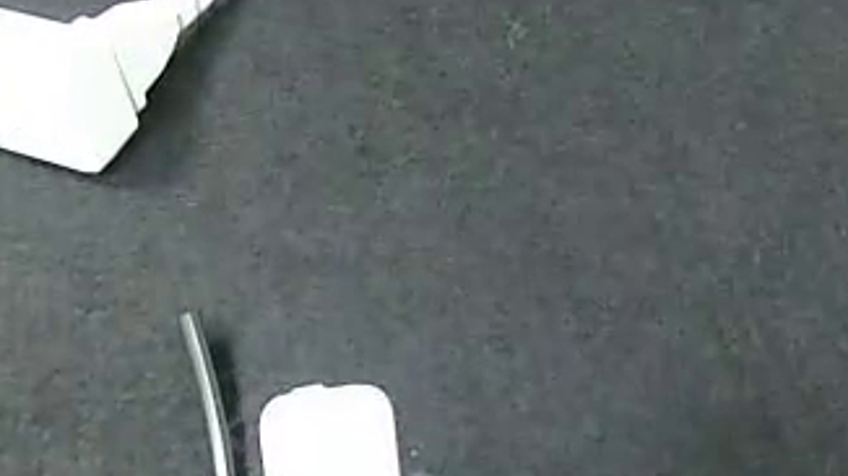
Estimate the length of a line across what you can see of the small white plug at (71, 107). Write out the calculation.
True span: about 3.4 cm
Endpoints: (58, 21), (81, 170)
Apparent span = sqrt((81 - 58)^2 + (170 - 21)^2) = 151 px
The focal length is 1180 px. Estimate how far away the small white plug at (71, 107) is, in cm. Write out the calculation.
Depth = focal length * true span / apparent span = 1180 * 3.4 / 151 = 26.6 cm
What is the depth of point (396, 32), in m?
0.286
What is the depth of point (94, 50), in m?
0.268
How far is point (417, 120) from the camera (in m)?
0.271
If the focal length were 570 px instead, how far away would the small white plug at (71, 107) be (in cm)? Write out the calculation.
Depth = focal length * true span / apparent span = 570 * 3.4 / 151 = 12.8 cm
